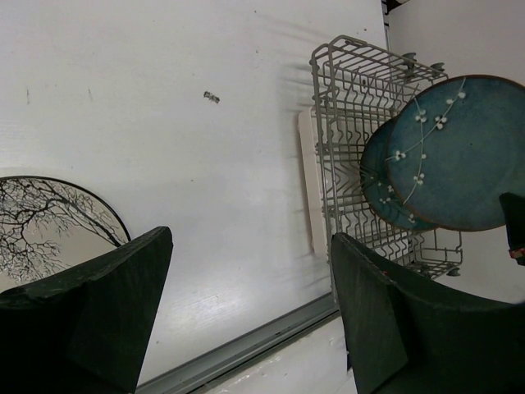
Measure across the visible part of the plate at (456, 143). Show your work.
Real span ≈ 20.8 cm
Opposite edges: (455, 78), (455, 229)
Apparent span = 229 - 78 = 151 px
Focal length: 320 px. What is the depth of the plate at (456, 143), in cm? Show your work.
Depth = focal length · real span / apparent span = 320 · 20.8 / 151 = 44.1 cm
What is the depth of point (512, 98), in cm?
39.1
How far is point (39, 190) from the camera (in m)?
0.346
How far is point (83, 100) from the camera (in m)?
0.390
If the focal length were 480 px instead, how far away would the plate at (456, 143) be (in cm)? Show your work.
Depth = focal length · real span / apparent span = 480 · 20.8 / 151 = 66.1 cm
